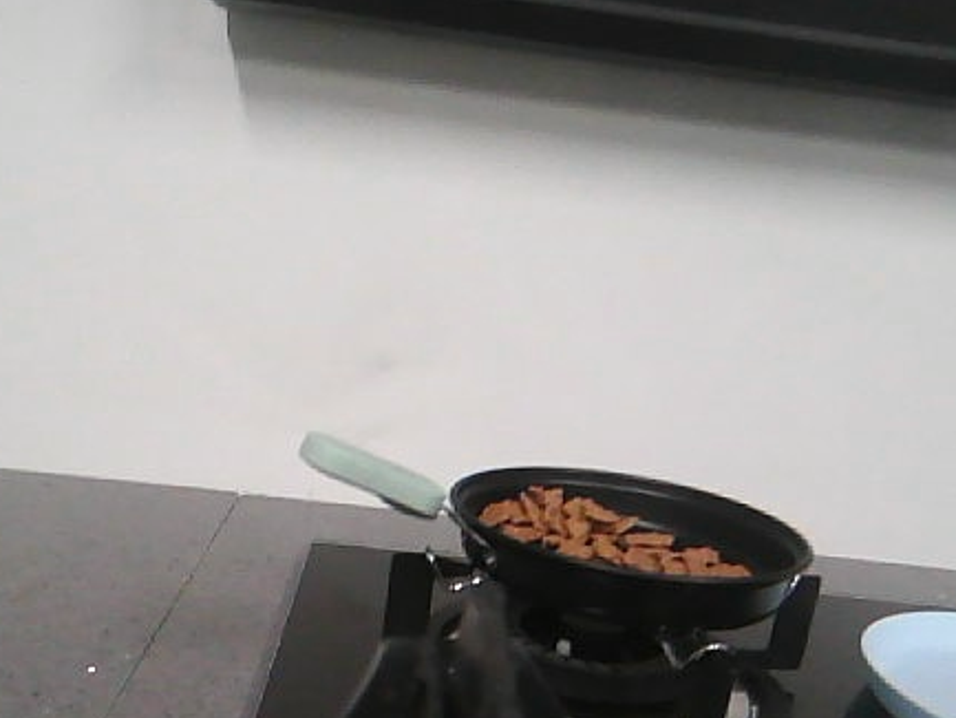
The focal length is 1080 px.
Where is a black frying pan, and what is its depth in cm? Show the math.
Pixel: (670, 606)
Endpoints: (379, 495), (790, 587)
Apparent size = √((790 − 379)² + (587 − 495)²) = 421 px
Actual size ≈ 17.2 cm
Distance = focal length × actual size / apparent size = 1080 × 17.2 / 421 = 44.1 cm
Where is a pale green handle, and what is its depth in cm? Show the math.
Pixel: (409, 491)
Endpoints: (302, 441), (442, 507)
Apparent size = √((442 − 302)² + (507 − 441)²) = 155 px
Actual size ≈ 6.3 cm
Distance = focal length × actual size / apparent size = 1080 × 6.3 / 155 = 43.9 cm
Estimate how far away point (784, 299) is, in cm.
73.7
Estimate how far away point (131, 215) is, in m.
0.706
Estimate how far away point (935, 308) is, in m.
0.742
